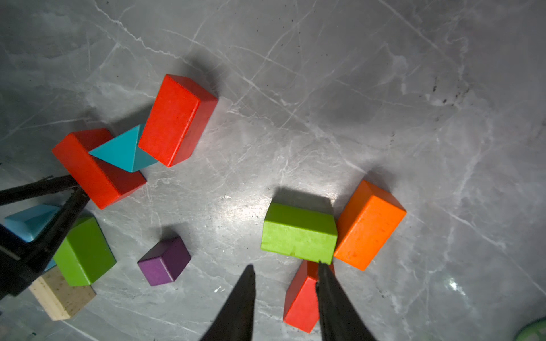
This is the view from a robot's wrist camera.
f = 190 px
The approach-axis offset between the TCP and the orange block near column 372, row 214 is 53 millimeters.
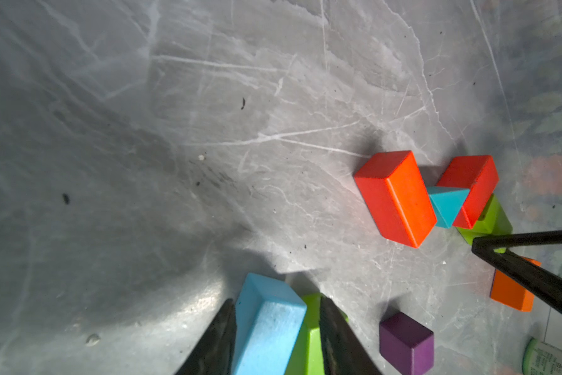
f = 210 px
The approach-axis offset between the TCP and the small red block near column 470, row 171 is 111 millimeters.
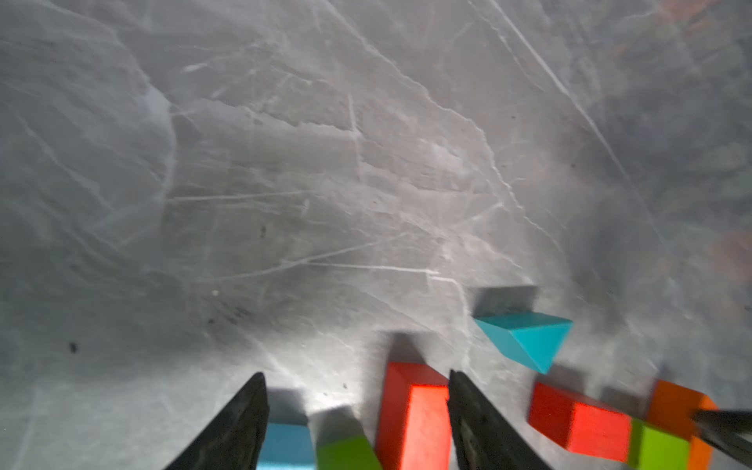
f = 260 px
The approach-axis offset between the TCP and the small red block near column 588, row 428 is 36 millimeters.
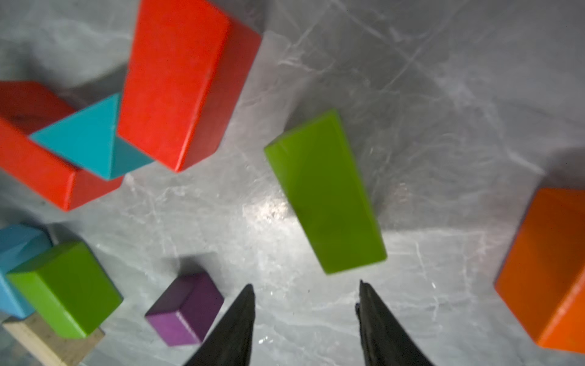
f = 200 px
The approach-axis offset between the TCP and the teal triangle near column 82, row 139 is 23 millimeters.
